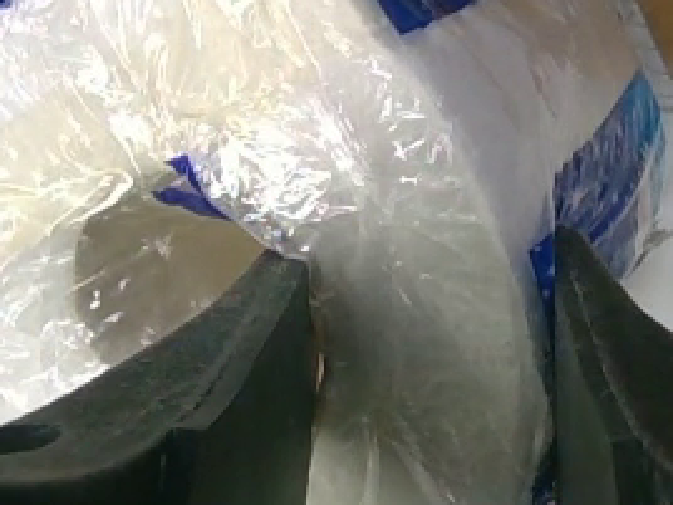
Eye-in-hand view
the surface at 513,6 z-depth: 146 millimetres.
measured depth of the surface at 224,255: 157 millimetres.
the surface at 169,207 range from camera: 150 millimetres.
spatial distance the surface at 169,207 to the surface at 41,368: 30 millimetres.
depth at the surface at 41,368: 154 millimetres.
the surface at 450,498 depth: 132 millimetres.
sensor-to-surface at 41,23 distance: 135 millimetres.
